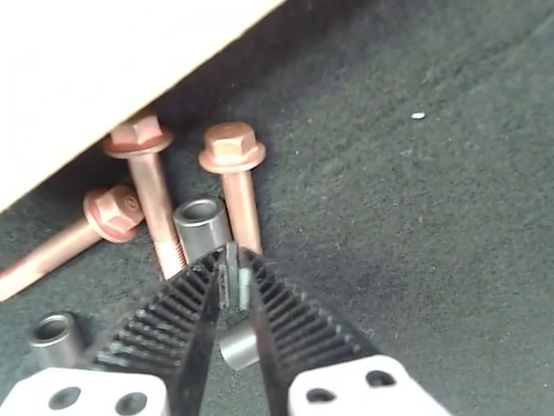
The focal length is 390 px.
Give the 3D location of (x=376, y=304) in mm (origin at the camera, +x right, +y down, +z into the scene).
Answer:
(45, 44, 176)

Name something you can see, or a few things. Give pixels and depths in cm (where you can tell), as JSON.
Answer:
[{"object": "grey sleeve", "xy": [203, 228], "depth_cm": 14.6}, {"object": "cardboard box wall", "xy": [105, 61]}]

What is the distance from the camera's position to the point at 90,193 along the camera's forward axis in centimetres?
14.7

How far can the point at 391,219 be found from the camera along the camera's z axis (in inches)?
6.19

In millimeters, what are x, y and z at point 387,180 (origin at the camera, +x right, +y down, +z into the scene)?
(42, -10, 150)

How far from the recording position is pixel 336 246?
6.42 inches

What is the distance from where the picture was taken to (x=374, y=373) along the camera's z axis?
0.08 m

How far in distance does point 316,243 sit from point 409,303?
53mm

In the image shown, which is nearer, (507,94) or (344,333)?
(344,333)

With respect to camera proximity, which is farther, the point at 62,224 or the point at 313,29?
the point at 62,224

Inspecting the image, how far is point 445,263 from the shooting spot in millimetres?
166

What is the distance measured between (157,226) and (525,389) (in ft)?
0.65

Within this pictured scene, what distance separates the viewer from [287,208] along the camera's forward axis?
156mm

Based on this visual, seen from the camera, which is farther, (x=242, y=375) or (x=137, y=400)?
(x=242, y=375)

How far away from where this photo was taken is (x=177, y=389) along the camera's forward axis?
7.9 cm

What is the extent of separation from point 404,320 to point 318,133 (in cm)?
9.7

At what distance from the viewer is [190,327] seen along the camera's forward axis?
95 millimetres

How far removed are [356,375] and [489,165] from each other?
10.5cm
